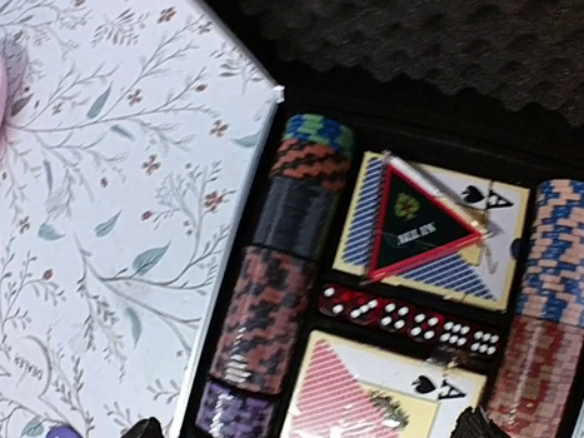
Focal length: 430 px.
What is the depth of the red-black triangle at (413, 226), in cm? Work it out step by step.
Real size ≈ 5.3 cm
Endpoints: (377, 220), (480, 239)
Apparent size = √((480 - 377)² + (239 - 220)²) = 105 px
Depth = focal length · real size / apparent size = 430 · 5.3 / 105 = 21.7 cm
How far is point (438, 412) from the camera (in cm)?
18.7
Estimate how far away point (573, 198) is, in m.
0.177
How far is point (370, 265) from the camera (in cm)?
20.7
